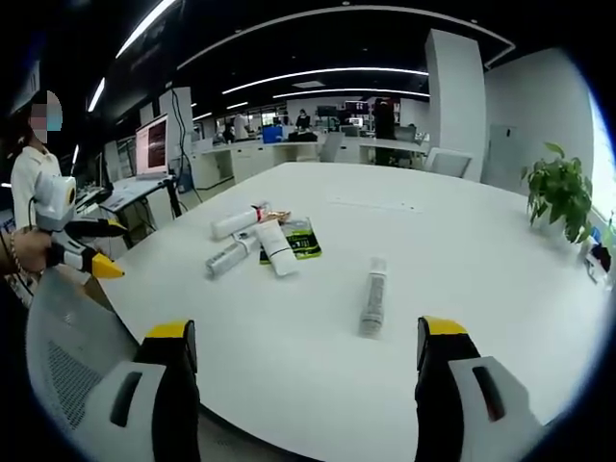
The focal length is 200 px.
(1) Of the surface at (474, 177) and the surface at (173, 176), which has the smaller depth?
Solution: The surface at (173, 176).
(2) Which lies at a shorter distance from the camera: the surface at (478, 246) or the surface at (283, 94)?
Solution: The surface at (478, 246).
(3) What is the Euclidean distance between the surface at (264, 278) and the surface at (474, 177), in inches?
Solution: 116 in.
